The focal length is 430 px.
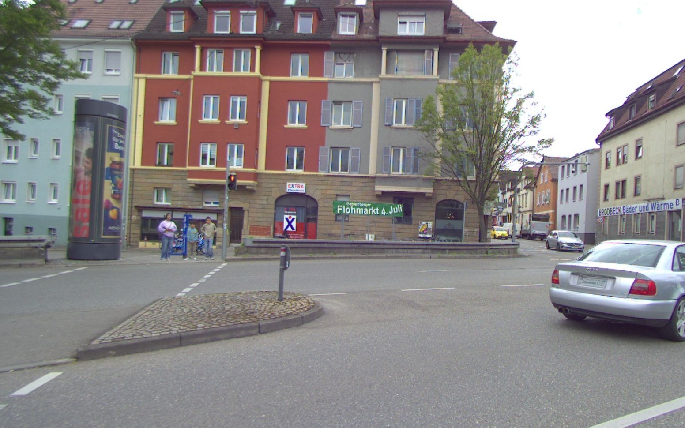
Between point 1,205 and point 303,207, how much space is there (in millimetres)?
23299

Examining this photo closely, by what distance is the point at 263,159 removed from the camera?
105 feet

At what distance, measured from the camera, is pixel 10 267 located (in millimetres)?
11428

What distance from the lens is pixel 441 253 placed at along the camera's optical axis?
20.0m

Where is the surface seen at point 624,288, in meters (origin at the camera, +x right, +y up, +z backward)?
(3.76, -0.95, -5.57)

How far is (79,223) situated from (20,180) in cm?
2640

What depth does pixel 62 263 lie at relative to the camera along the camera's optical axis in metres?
12.6

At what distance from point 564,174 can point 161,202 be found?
153 ft

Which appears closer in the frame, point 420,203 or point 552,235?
point 420,203

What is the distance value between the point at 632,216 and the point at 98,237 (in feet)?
136

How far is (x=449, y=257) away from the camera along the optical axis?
1863 cm

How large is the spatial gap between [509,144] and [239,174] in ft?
59.7

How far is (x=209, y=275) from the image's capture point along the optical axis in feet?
36.7

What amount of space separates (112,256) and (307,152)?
1895 cm

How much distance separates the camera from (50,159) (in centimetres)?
3408

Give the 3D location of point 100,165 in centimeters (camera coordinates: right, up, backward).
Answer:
(-750, 144, -1396)

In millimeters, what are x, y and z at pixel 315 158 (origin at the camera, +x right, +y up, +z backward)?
(-1896, 3805, -31484)

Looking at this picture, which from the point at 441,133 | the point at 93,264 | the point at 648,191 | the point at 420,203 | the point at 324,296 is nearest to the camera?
the point at 324,296

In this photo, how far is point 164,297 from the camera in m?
7.13

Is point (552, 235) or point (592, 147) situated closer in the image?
point (552, 235)

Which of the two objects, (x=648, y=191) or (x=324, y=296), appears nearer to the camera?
(x=324, y=296)

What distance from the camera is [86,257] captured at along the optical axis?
539 inches

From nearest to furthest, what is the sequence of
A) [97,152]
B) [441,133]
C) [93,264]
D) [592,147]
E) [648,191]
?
1. [93,264]
2. [97,152]
3. [441,133]
4. [648,191]
5. [592,147]
